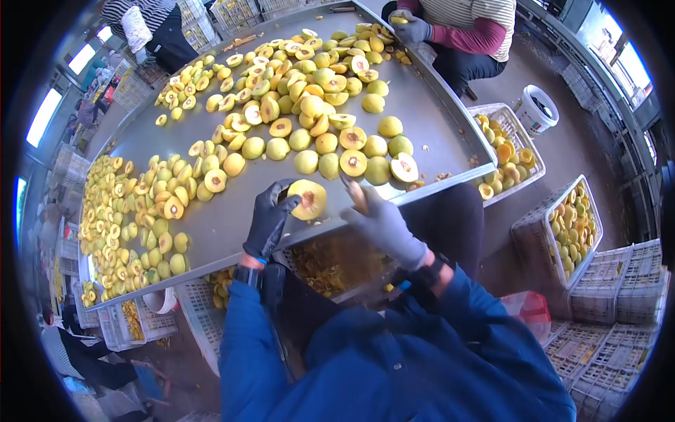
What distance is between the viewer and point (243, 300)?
1.055 ft

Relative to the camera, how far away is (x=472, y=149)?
50.6 cm

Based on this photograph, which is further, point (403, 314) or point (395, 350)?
point (403, 314)

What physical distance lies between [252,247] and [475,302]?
0.380 m

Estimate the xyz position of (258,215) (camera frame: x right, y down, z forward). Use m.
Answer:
(-0.159, -0.005, 0.364)

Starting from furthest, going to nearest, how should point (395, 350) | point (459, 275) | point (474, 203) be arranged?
point (474, 203)
point (459, 275)
point (395, 350)

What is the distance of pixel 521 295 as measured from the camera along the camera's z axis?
56.1cm

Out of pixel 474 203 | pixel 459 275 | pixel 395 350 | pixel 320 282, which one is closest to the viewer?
pixel 395 350

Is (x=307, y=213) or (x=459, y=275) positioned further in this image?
(x=307, y=213)

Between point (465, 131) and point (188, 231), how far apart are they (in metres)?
0.864

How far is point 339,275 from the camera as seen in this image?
682 millimetres

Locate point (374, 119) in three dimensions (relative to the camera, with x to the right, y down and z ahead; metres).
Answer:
(0.076, -0.285, 0.576)

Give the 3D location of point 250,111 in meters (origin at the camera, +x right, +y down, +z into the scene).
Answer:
(-0.283, -0.309, 0.531)

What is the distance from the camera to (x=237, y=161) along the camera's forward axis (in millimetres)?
529

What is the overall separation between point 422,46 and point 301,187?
104.8 cm

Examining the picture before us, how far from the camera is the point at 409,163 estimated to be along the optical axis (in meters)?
0.467

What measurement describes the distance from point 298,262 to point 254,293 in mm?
374

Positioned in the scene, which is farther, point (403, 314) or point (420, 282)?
point (403, 314)

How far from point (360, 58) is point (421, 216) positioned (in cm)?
51.8

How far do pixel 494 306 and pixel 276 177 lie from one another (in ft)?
1.865

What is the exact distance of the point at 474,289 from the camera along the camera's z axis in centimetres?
28.9

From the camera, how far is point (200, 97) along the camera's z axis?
0.649m

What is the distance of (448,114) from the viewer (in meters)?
0.534
